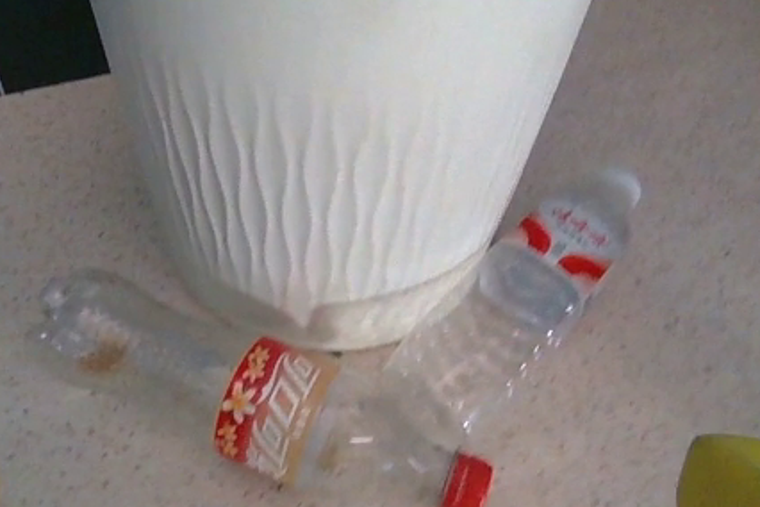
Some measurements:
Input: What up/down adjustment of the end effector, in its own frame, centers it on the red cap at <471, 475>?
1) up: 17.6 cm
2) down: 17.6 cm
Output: 2
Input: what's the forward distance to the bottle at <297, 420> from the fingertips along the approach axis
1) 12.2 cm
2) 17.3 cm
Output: 2
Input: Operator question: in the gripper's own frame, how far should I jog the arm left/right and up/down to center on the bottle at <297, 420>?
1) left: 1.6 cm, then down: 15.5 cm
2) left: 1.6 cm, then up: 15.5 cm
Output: 1
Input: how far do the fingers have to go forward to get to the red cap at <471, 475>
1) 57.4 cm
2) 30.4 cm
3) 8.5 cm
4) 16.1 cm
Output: 4
